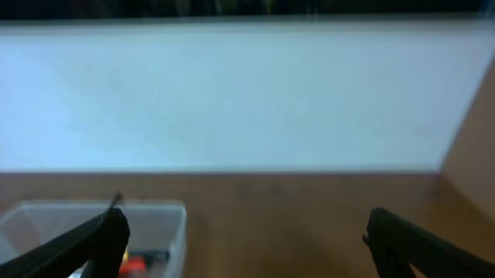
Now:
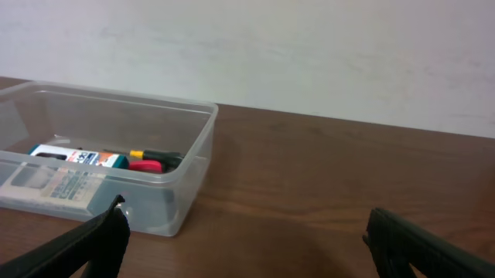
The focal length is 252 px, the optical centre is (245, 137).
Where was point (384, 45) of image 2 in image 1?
[321, 112]
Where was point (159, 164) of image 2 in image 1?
[143, 265]
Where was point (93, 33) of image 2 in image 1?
[63, 126]
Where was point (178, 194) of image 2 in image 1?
out of view
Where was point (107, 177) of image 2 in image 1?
out of view
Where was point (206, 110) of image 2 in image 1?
[176, 213]
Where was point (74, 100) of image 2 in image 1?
[57, 215]
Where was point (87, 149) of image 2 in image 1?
hidden
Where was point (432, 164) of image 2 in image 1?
[371, 211]
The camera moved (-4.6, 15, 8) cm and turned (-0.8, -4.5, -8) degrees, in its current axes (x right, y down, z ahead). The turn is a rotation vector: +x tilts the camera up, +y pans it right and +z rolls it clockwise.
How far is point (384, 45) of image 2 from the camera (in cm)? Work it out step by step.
In image 1: (321, 112)
Lens distortion: small
With the camera's turn undone = (321, 112) rotated by (0.8, 4.5, 8) degrees = (346, 120)
Shift in y = 120 - 45 = 75 px
Pixels from centre = 120 - 137 = -17 px
Depth = (focal length · move down - pixels from centre · move ahead) / shift = (252 · 15 - (-17) · 8) / 75 = (3780 - (-136)) / 75 = 3916 / 75 = 52.2 cm
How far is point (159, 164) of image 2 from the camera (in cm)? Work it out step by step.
In image 1: (143, 265)
Lens distortion: small
With the camera's turn undone = (143, 265) rotated by (0.8, 4.5, 8) degrees = (150, 243)
Shift in y = 243 - 164 = 79 px
Pixels from centre = 243 - 137 = 106 px
Depth = (focal length · move down - pixels from centre · move ahead) / shift = (252 · 15 - 106 · 8) / 79 = (3780 - 848) / 79 = 2932 / 79 = 37.1 cm
